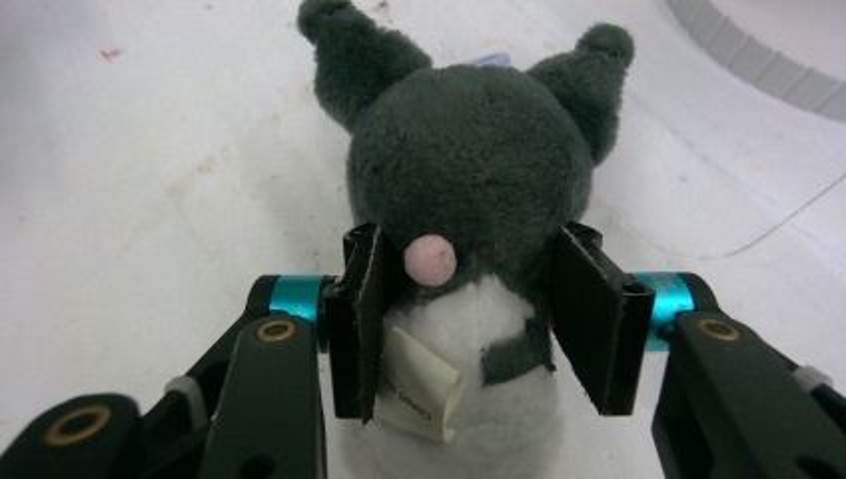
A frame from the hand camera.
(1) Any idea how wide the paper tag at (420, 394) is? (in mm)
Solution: 17 millimetres
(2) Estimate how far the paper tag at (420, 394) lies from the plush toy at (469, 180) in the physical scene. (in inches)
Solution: 1.7 inches
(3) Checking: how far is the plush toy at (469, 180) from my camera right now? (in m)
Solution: 0.086 metres
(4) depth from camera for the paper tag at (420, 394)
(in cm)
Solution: 8.3 centimetres
